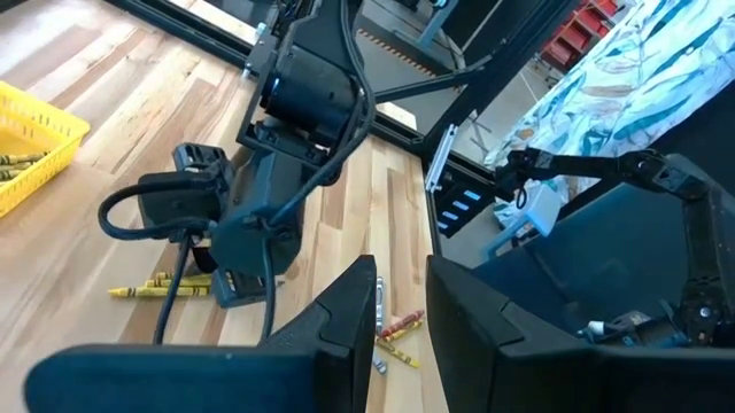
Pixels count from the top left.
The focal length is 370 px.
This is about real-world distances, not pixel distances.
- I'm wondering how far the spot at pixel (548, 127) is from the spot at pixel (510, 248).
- Around 142.9 centimeters, point to point.
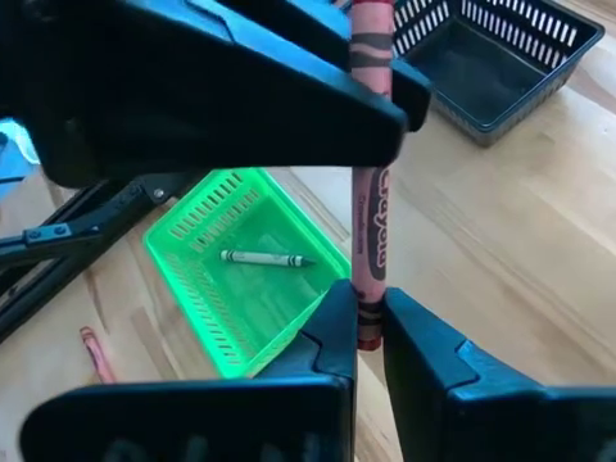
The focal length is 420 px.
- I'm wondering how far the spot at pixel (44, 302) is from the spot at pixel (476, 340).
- Around 42.0 centimeters, point to point.
